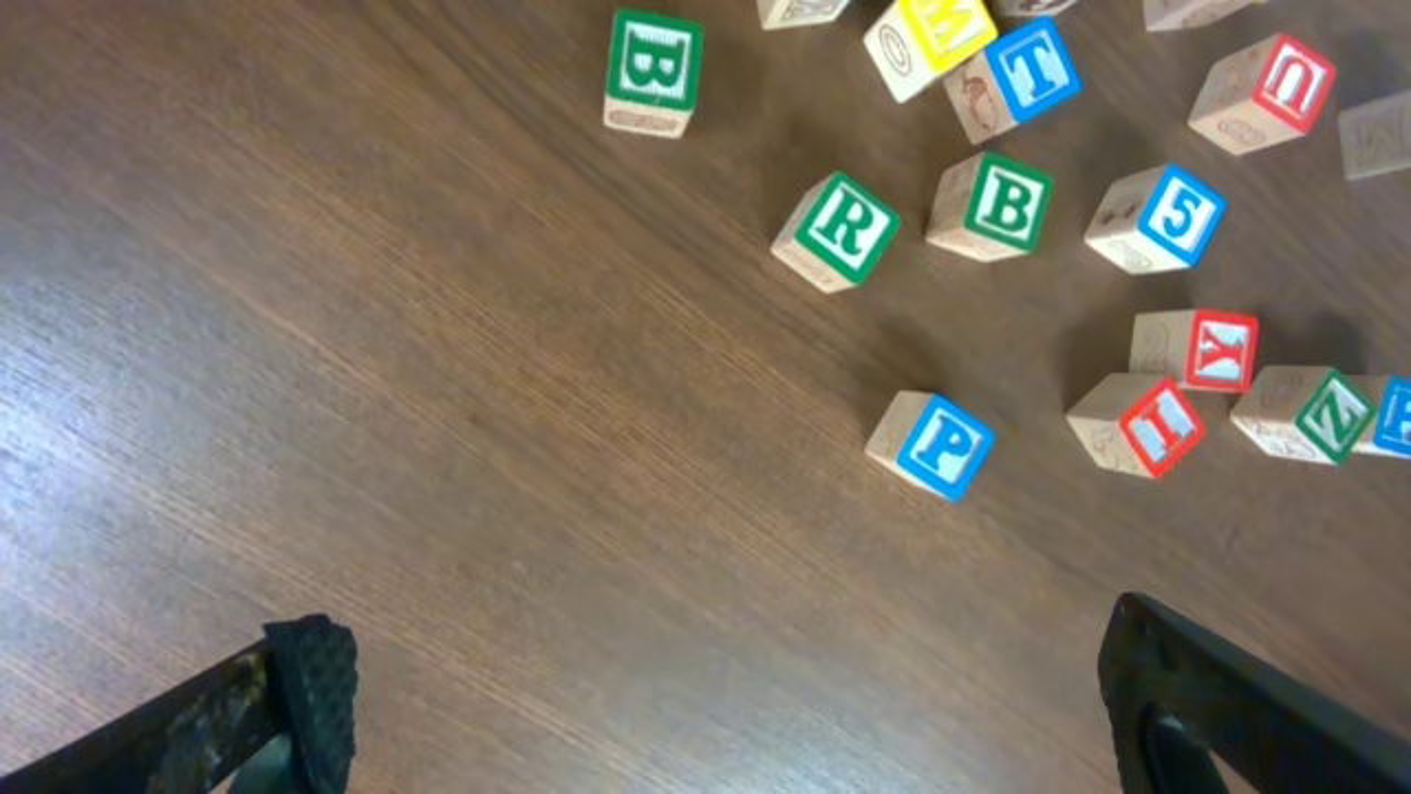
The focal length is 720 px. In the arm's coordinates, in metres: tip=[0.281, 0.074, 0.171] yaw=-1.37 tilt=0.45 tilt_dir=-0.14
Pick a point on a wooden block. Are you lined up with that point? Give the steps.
Wooden block: at (1266, 89)
Going straight down, the gripper lands at: (627, 469)
Error right in the picture ≈ 0.245 m
Error up in the picture ≈ 0.150 m
Picture right, in the arm's axes = (cos(yaw), sin(yaw)) = (cos(-1.37), sin(-1.37)) = (0.199, -0.980)
Picture up, in the arm's axes = (-sin(yaw), cos(yaw)) = (0.980, 0.199)
Move = error right * picture right + error up * picture up = 0.245 * (0.199, -0.980) + 0.150 * (0.980, 0.199) = (0.196, -0.210) m
Goal = tip + move = (0.281, 0.074) + (0.196, -0.210) = (0.477, -0.136) m
Length of the move = sqrt(0.196^2 + (-0.210)^2) = 0.287 m
Lined up (within 0.02 m)? 0.287 >= 0.02, so no
